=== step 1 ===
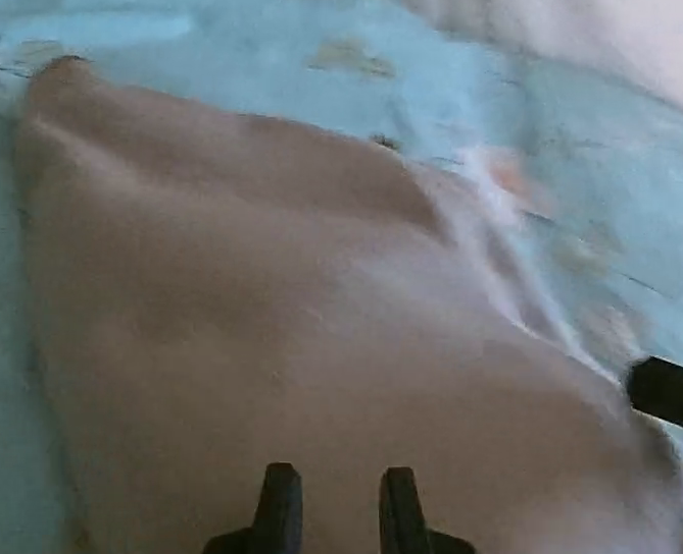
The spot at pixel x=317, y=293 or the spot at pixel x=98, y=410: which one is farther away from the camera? spot at pixel x=317, y=293
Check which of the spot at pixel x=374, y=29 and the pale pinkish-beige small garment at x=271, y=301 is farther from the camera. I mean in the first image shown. spot at pixel x=374, y=29
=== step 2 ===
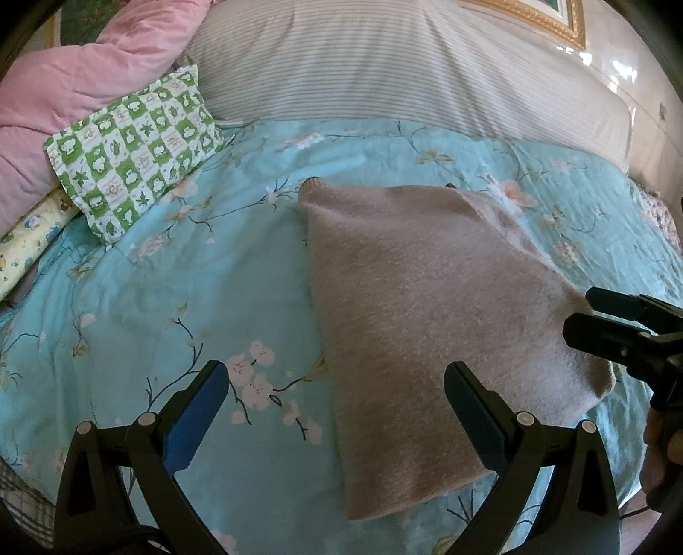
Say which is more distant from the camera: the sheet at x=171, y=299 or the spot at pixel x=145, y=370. sheet at x=171, y=299
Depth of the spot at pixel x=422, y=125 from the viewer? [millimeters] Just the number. 469
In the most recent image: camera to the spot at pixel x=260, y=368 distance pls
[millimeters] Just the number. 194
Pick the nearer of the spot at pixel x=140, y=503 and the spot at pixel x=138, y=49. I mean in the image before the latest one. spot at pixel x=140, y=503
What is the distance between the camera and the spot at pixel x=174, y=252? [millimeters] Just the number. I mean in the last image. 289
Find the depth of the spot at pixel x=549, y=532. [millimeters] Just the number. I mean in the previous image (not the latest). 176
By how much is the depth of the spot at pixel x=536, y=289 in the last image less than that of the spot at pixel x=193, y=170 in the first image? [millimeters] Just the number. 78
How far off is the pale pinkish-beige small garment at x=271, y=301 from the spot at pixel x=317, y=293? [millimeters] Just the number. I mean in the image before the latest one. 18
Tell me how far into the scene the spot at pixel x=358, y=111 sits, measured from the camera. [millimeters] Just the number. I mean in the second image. 481
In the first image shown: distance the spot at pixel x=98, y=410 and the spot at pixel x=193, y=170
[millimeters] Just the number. 112
